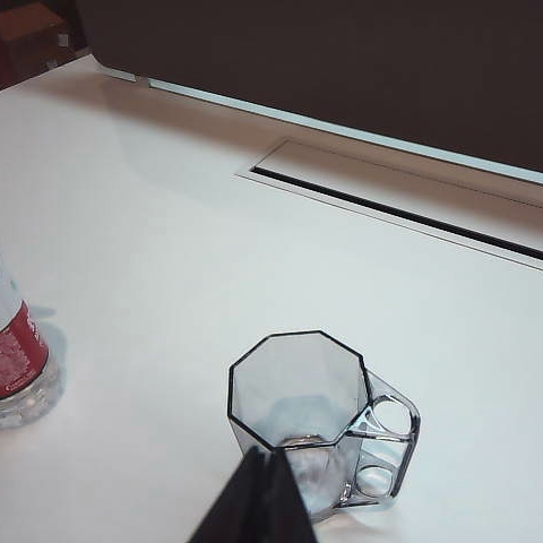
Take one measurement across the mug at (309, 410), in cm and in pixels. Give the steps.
True size ≈ 12.9 cm
Edge pixels: (249, 351), (395, 494)
Size in pixels = sqrt((395 - 249)^2 + (494 - 351)^2) = 204 px
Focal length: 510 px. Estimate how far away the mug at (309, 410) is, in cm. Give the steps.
Depth = focal length * true size / size in pixels = 510 * 12.9 / 204 = 32.2 cm
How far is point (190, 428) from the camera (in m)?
0.378
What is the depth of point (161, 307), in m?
0.474
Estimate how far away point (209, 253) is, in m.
0.533
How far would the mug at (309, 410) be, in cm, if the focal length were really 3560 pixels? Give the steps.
Depth = focal length * true size / size in pixels = 3560 * 12.9 / 204 = 225.1 cm
